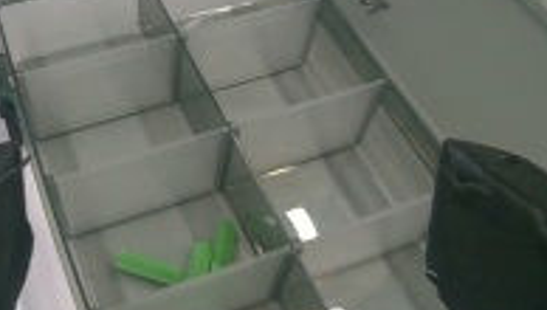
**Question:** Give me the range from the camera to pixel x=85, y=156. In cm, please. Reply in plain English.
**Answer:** Somewhere near 24.6 centimetres.

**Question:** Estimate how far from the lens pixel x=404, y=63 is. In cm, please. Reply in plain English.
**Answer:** Approximately 29.1 centimetres.

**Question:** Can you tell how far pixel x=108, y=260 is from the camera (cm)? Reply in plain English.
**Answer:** It's 22.2 centimetres away.

